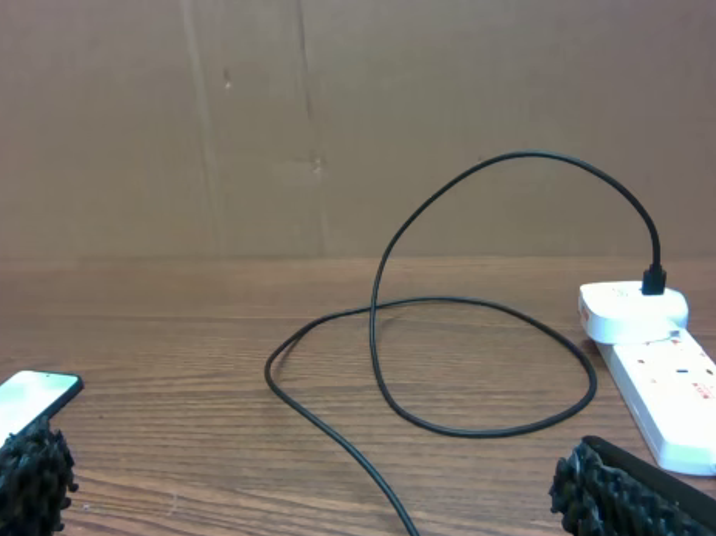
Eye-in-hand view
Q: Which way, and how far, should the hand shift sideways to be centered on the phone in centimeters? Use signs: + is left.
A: 25.7
